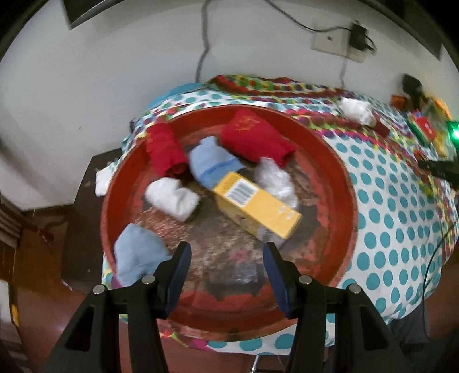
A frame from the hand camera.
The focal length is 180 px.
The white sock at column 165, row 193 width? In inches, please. About 1.6 in
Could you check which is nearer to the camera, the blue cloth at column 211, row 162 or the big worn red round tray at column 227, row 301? The big worn red round tray
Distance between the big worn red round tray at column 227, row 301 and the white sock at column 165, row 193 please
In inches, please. About 5.4 in
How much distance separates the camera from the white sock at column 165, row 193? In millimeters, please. About 191 mm
